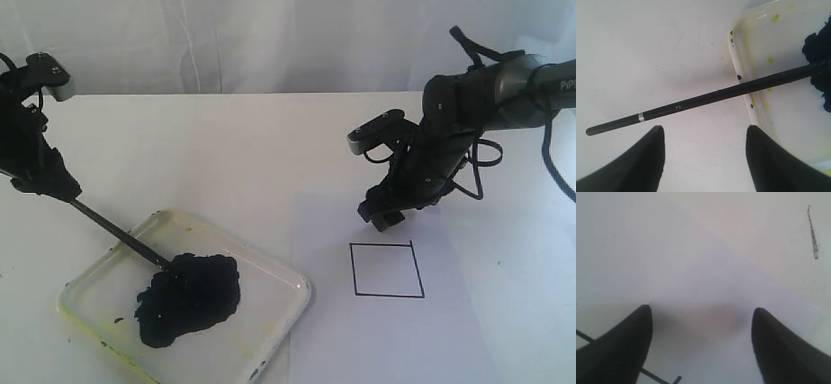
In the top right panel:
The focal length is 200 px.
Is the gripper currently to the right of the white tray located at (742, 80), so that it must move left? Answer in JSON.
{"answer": false}
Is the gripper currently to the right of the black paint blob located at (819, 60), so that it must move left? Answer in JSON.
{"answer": false}
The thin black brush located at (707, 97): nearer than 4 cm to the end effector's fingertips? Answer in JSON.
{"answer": false}
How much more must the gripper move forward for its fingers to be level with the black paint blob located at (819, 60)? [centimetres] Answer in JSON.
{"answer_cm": 11.4}
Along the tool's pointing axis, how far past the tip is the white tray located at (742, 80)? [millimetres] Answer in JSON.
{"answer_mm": 101}
